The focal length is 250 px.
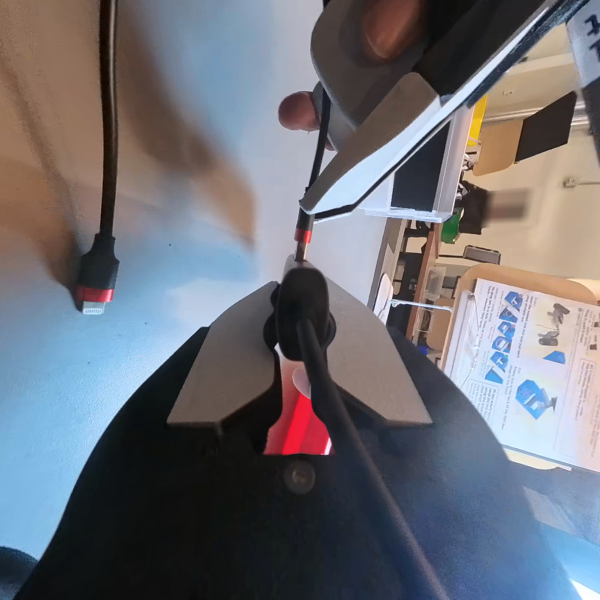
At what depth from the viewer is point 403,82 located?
79mm

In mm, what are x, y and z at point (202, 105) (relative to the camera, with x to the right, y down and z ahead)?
(-48, -96, 124)

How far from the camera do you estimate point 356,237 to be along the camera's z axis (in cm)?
35.0

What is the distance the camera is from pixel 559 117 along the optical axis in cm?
141.6

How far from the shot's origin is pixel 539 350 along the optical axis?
45.5 cm

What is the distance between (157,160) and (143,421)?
0.106 meters

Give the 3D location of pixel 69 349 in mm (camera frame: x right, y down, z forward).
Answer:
(-89, 19, 97)

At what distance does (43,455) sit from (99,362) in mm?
37

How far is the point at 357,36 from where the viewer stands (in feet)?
0.282

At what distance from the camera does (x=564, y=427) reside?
0.443 m

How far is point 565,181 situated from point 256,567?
5.516 meters

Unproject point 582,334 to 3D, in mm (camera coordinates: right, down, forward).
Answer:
(506, 62, 450)

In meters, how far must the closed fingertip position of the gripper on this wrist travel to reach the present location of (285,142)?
0.113

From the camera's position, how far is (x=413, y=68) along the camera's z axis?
0.078m

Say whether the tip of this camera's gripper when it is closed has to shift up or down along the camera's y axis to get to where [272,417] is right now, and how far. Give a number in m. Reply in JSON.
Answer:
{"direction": "down", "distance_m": 0.044}

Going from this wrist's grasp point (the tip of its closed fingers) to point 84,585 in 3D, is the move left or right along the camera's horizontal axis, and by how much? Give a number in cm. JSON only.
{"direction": "left", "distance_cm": 3.2}

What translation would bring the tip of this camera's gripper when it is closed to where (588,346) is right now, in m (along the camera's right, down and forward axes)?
(0.514, 0.092, 0.304)

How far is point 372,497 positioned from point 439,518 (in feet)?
0.037

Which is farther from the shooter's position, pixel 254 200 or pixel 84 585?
pixel 254 200

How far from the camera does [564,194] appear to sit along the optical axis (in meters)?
3.611

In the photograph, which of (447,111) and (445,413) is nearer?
(445,413)

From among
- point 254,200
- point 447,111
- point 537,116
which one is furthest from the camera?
point 537,116

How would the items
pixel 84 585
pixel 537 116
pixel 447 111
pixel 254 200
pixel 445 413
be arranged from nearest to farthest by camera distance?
1. pixel 84 585
2. pixel 445 413
3. pixel 447 111
4. pixel 254 200
5. pixel 537 116

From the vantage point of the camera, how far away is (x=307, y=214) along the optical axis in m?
0.107

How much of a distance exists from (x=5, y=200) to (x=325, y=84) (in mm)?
111

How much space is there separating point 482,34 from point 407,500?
0.392ft

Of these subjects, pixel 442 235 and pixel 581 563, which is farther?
pixel 442 235
